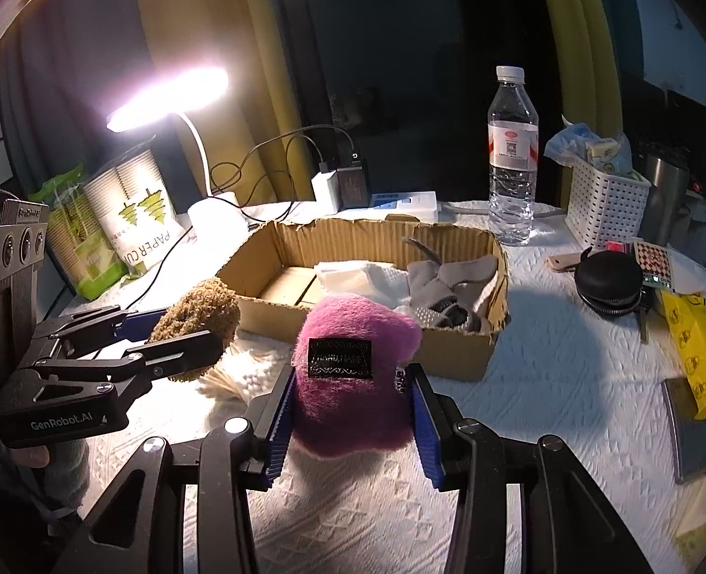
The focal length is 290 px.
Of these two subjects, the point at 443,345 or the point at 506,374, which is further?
the point at 506,374

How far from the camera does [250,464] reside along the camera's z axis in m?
0.065

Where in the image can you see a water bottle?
(514, 165)

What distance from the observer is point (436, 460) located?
0.067 meters

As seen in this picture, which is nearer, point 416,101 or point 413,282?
point 413,282

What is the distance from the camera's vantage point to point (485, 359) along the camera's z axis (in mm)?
181

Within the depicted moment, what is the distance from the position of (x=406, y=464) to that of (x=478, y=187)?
885 millimetres

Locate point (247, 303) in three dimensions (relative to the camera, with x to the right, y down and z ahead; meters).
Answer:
(-0.089, 0.014, 0.233)

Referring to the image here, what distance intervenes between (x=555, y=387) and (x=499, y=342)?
68mm

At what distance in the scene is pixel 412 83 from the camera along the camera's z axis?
25.53 inches

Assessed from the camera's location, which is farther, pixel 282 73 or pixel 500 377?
pixel 282 73

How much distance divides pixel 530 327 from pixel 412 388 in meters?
0.194

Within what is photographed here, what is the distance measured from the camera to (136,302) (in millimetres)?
374

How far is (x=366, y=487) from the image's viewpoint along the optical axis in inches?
6.40

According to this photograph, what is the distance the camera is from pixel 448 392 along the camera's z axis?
0.208 meters

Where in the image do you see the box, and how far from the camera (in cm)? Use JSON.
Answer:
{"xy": [454, 354], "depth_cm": 18.6}

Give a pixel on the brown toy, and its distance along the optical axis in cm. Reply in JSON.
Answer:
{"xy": [194, 315], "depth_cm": 14.2}

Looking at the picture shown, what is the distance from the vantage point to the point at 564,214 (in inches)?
14.74

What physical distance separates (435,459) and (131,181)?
1.790ft

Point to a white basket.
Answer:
(605, 198)

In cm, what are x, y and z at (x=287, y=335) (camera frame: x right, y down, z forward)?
(-5.9, 4.4, 25.6)

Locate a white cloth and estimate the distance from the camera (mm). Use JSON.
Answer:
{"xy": [355, 278], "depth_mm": 242}

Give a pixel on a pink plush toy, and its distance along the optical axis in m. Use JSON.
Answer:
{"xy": [351, 401], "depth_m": 0.097}
